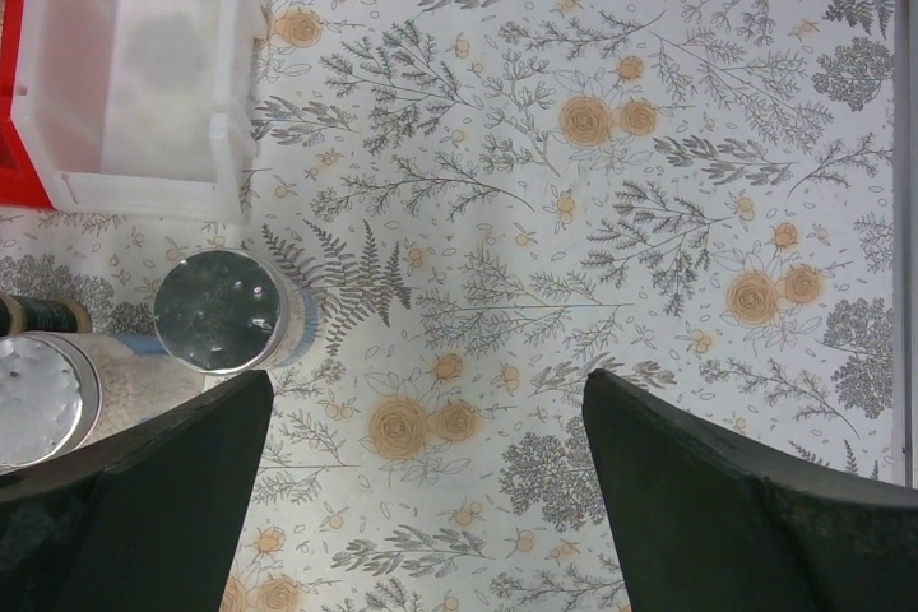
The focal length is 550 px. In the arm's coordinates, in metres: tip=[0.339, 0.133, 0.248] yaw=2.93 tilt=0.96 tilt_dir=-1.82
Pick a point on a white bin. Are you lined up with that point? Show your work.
White bin: pixel (130, 89)
Going straight down, the gripper lands at: (412, 365)
Gap right in the picture ≈ -0.201 m
Gap up in the picture ≈ 0.198 m
Picture right, in the arm's axes = (cos(yaw), sin(yaw)) = (cos(2.93), sin(2.93)) = (-0.978, 0.210)
Picture up, in the arm's axes = (-sin(yaw), cos(yaw)) = (-0.210, -0.978)
Move = gap right × picture right + gap up × picture up = -0.201 × (-0.978, 0.210) + 0.198 × (-0.210, -0.978) = (0.155, -0.236) m
Target = tip + move = (0.339, 0.133) + (0.155, -0.236) = (0.494, -0.103) m
Length of the move = √(0.155² + (-0.236)²) = 0.282 m
Lined up (within 0.02 m)? 0.282 ≥ 0.02, so no
